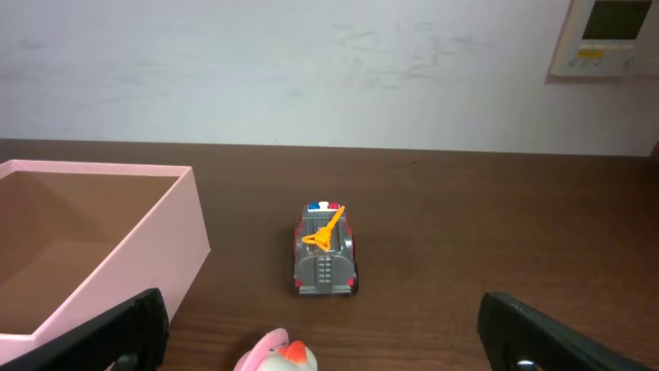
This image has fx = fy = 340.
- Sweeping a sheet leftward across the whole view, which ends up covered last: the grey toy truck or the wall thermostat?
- The grey toy truck
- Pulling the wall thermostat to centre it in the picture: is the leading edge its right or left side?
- Left
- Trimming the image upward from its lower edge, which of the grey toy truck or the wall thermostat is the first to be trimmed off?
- The grey toy truck
